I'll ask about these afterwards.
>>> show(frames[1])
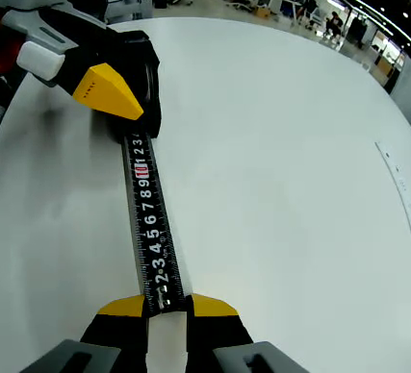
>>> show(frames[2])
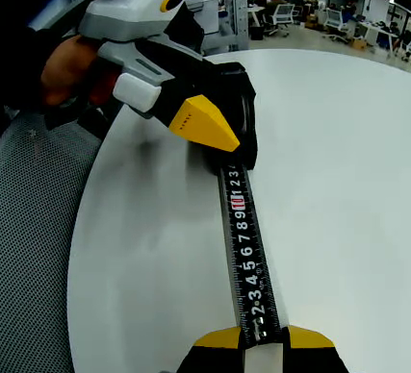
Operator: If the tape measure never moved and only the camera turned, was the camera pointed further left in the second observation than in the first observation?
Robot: yes
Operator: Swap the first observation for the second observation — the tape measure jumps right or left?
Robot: right
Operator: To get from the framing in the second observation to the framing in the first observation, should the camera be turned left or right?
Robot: right
